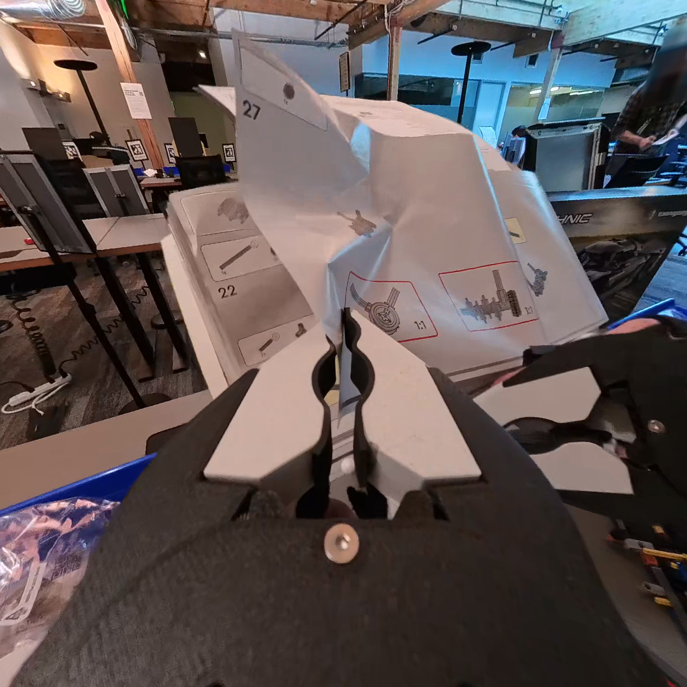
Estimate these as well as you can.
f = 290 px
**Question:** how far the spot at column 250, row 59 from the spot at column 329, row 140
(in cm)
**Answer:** About 4 centimeters.

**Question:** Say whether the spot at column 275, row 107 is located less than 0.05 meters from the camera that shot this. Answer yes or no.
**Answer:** No.

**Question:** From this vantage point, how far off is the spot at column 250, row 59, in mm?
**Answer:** About 115 millimeters.

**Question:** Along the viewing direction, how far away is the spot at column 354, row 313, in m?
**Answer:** About 0.13 meters.

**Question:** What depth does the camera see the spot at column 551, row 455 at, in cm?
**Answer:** About 15 centimeters.

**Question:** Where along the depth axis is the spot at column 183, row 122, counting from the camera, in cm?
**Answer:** About 334 centimeters.

